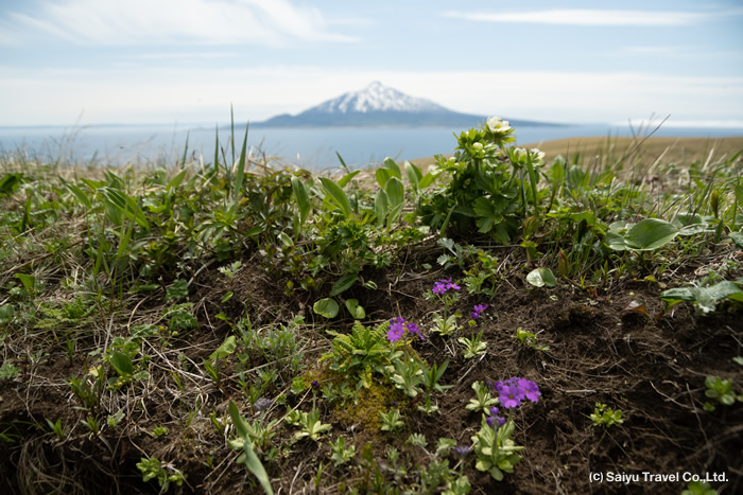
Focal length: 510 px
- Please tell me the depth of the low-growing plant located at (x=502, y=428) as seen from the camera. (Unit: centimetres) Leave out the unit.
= 41.9
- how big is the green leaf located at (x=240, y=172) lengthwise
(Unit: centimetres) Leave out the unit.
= 10.2
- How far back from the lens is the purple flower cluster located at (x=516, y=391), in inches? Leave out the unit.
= 16.2
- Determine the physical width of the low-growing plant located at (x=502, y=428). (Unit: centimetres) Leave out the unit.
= 4.0
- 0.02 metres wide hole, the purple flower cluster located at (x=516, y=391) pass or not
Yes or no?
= no
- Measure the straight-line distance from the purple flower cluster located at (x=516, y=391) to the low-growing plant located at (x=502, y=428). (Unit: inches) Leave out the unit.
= 1.4
